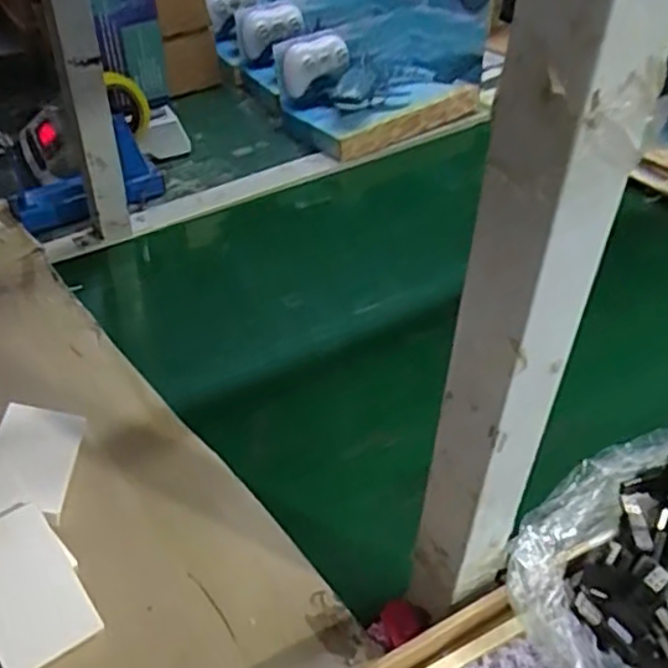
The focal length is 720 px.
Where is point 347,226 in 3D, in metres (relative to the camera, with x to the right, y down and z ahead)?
(0.021, -0.178, 1.236)

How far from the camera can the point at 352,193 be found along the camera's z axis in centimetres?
117.4

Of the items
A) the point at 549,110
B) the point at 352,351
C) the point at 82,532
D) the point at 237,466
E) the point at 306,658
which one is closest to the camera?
the point at 549,110

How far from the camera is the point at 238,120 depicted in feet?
4.04

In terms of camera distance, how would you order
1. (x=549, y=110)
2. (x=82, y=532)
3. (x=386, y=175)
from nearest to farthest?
(x=549, y=110) < (x=82, y=532) < (x=386, y=175)

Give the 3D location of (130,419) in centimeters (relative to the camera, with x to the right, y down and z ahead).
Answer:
(-19.6, 8.2, 68.0)

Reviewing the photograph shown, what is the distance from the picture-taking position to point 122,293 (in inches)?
39.16

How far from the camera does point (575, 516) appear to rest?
1.618 ft

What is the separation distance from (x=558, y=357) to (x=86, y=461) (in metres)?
0.44

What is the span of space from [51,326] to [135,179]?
30.0 cm

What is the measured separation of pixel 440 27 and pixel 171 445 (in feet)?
2.81

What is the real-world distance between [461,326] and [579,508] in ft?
0.68

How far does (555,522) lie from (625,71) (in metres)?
0.32

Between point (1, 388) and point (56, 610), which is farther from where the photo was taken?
point (1, 388)

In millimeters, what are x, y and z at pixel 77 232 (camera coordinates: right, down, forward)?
(-338, -134, 942)

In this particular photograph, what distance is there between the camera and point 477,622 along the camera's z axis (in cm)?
47.7

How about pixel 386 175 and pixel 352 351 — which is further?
pixel 386 175

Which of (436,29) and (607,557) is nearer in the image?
(607,557)

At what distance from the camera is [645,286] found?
88.6cm

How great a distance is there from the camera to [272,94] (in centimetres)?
122.9

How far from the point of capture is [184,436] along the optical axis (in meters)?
0.68

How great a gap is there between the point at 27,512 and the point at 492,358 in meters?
0.38

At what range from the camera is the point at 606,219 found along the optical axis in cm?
31.4
